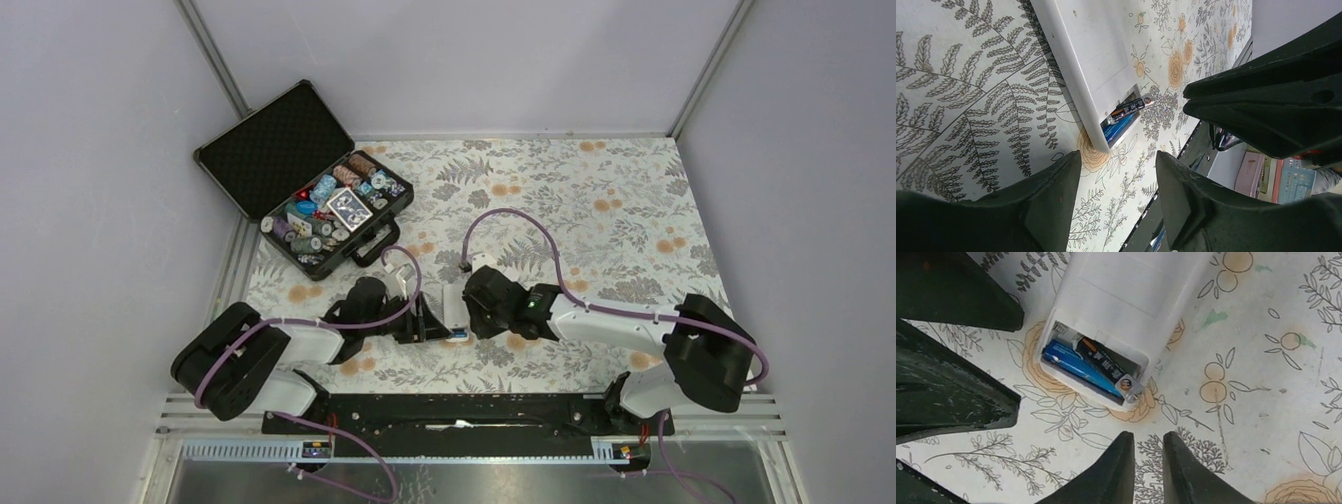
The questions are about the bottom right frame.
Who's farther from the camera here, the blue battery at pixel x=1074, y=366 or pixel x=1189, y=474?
the blue battery at pixel x=1074, y=366
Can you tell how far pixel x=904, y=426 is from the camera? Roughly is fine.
roughly 0.14 m
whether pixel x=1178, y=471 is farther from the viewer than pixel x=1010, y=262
no
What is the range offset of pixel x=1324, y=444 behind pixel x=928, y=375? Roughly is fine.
roughly 0.04 m
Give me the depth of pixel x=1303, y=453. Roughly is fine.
roughly 0.18 m
